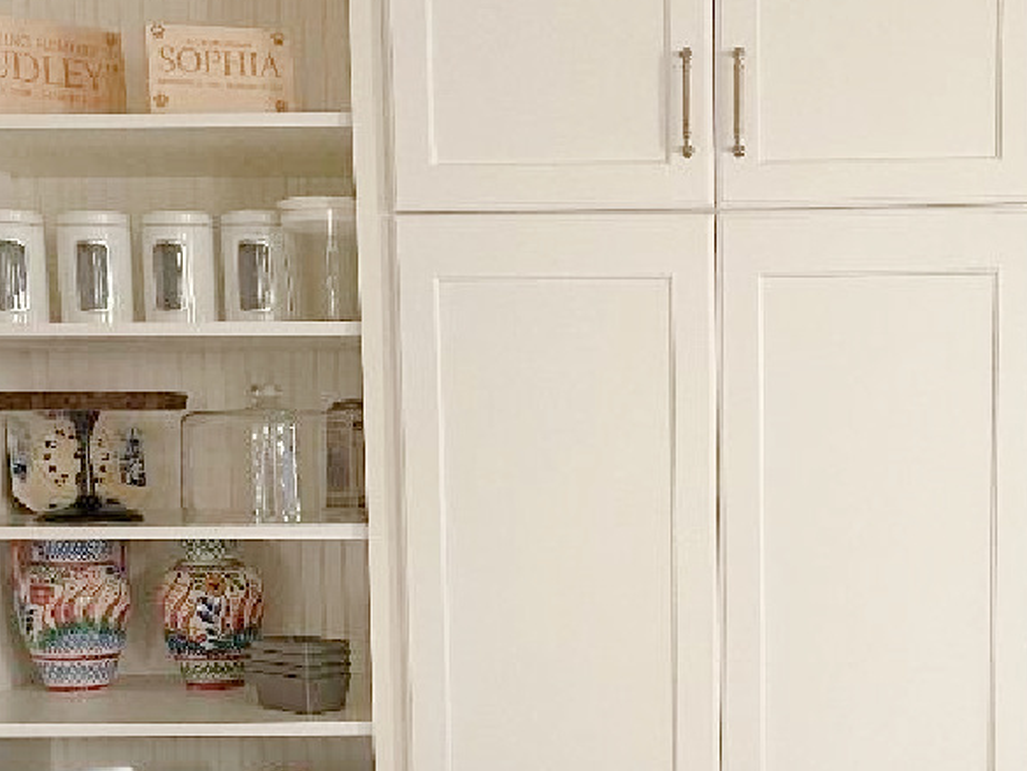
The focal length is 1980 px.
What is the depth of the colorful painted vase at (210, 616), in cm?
297.3
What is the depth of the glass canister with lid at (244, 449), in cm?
297.5
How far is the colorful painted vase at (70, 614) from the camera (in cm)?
295.5
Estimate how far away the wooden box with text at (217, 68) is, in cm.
273.6
